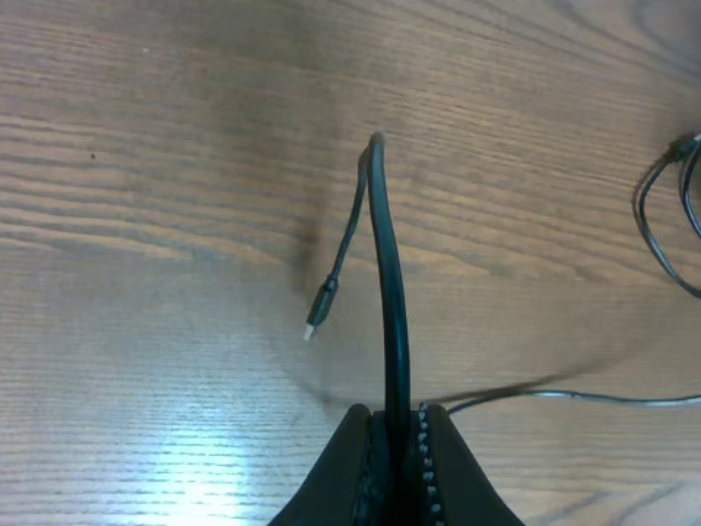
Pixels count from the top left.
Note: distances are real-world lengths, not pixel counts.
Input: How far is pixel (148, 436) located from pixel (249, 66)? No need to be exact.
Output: 26 centimetres
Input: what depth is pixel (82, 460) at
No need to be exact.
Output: 31 centimetres
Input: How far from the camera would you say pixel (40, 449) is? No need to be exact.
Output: 31 centimetres
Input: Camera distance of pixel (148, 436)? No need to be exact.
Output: 32 centimetres
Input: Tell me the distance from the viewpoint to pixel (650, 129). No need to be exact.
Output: 40 centimetres
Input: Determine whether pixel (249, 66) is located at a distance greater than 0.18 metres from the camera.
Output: yes
